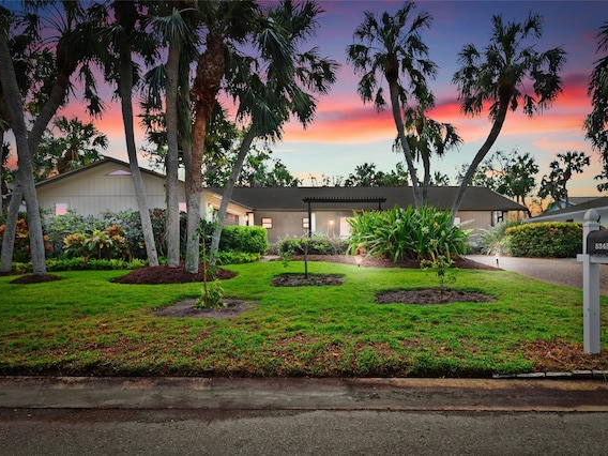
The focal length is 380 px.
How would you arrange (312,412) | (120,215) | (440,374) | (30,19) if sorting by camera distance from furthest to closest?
(120,215) → (30,19) → (440,374) → (312,412)

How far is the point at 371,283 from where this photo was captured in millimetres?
8153

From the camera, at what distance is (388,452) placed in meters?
2.31

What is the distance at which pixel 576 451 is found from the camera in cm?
226

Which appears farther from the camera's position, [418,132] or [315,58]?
[418,132]

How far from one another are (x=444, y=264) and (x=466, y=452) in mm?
4927

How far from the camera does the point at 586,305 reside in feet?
12.4

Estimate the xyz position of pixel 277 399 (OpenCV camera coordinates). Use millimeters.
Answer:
(-209, 1383, 3061)

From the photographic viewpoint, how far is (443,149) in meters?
16.6

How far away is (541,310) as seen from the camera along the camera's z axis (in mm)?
5512

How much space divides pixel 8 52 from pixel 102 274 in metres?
5.59

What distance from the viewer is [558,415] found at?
2.68 m

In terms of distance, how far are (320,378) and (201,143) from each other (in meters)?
7.52

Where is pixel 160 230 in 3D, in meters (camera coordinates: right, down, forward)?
(-5.06, 0.09, 13.55)

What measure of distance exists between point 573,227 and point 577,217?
336 inches

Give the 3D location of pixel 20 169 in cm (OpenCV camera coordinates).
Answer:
(-663, -137, 915)

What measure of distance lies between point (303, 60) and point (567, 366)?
36.9 feet

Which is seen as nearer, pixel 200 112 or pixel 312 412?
pixel 312 412

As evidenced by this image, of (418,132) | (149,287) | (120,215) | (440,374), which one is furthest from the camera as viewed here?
(418,132)

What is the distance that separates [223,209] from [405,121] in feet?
34.3

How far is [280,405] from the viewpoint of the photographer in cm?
298

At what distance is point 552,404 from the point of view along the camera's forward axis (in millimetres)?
2858

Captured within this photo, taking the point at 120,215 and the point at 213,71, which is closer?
the point at 213,71
